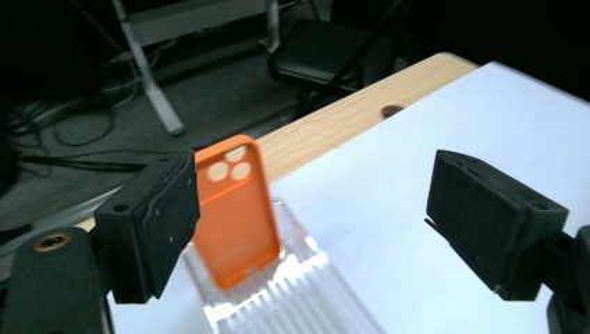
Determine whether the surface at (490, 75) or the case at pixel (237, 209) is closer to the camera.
the case at pixel (237, 209)
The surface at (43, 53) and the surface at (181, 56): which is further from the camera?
the surface at (181, 56)
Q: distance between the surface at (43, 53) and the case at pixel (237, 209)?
150.6 centimetres
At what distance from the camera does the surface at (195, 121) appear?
141.6 centimetres
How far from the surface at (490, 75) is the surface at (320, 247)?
46.6 centimetres
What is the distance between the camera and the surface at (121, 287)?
7.0 centimetres
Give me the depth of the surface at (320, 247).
32.9 centimetres
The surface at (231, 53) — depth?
182.8 centimetres
